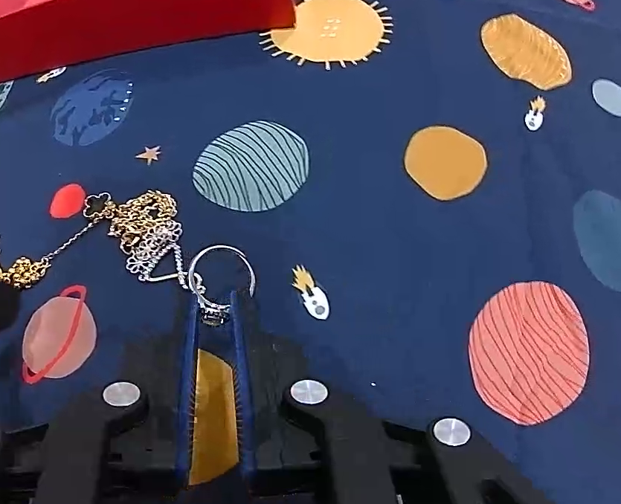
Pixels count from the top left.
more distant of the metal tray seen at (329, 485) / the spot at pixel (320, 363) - Not in view.
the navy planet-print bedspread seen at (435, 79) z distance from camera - 20 centimeters.
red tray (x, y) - (137, 4)
